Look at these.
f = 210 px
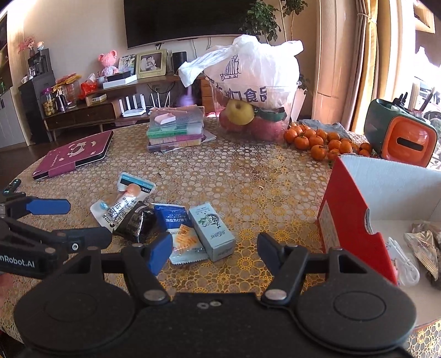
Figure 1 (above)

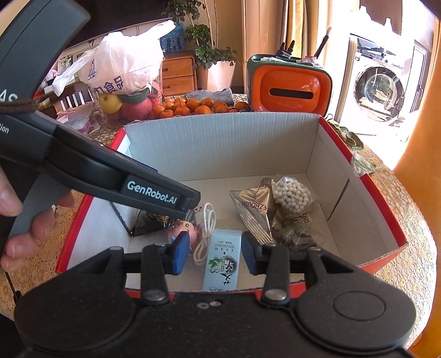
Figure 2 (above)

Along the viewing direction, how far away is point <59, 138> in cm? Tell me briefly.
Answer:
Point <59, 138> appears at a camera distance of 6.7cm.
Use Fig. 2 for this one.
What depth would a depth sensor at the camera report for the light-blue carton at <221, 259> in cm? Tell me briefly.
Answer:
The camera sees the light-blue carton at <221, 259> at a depth of 18.3cm.
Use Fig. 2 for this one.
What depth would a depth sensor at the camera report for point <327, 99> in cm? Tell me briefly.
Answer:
From where the picture was taken, point <327, 99> is about 38.3cm away.
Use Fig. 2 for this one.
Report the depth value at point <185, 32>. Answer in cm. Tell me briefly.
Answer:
Seen from the camera, point <185, 32> lies at a depth of 137.4cm.
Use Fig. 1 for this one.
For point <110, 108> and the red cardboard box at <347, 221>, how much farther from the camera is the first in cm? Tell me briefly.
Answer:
Relative to the red cardboard box at <347, 221>, point <110, 108> is further back by 145.3cm.
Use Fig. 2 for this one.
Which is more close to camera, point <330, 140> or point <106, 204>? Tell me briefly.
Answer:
Weighing point <330, 140> against point <106, 204> for camera distance, the nearer is point <106, 204>.
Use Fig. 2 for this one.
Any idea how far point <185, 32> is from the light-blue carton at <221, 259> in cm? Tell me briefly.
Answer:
Straight-line distance, point <185, 32> to the light-blue carton at <221, 259>: 186.2cm.
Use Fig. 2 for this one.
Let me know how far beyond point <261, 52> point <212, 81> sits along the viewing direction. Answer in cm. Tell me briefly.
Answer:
With point <261, 52> set to zero depth, point <212, 81> sits at 21.6cm.
